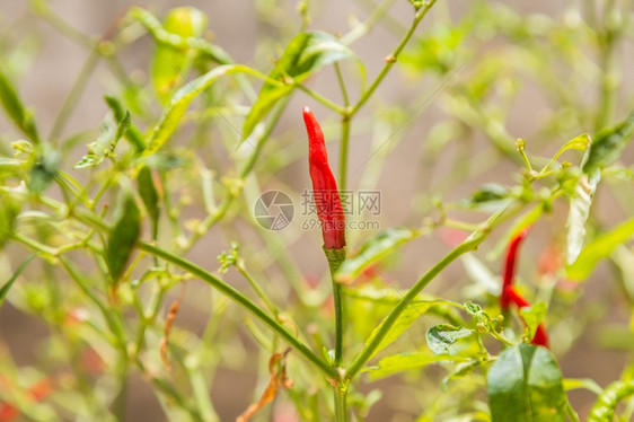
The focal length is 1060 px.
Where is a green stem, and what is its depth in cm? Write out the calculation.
Position in the image: (245, 304)
Edges: (141, 243), (337, 374)
Apparent size = √((337 − 141)² + (374 − 243)²) = 236 px
Real size ≈ 6.4 cm
Depth = focal length × real size ÷ apparent size = 1060 × 6.4 ÷ 236 = 28.7 cm
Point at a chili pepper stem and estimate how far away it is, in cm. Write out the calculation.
Position in the image: (338, 300)
Edges: (335, 249), (340, 366)
Apparent size = √((340 − 335)² + (366 − 249)²) = 117 px
Real size ≈ 3.4 cm
Depth = focal length × real size ÷ apparent size = 1060 × 3.4 ÷ 117 = 30.8 cm
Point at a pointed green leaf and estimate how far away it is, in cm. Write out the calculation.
Position in the image: (296, 70)
Edges: (243, 128), (332, 35)
Apparent size = √((332 − 243)² + (128 − 35)²) = 129 px
Real size ≈ 3.9 cm
Depth = focal length × real size ÷ apparent size = 1060 × 3.9 ÷ 129 = 32.0 cm
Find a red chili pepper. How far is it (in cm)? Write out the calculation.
Position in the image: (324, 186)
Edges: (307, 107), (337, 248)
Apparent size = √((337 − 307)² + (248 − 107)²) = 144 px
Real size ≈ 4.2 cm
Depth = focal length × real size ÷ apparent size = 1060 × 4.2 ÷ 144 = 30.9 cm
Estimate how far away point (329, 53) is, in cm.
32.3
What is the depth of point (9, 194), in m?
0.282
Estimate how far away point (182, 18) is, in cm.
40.6
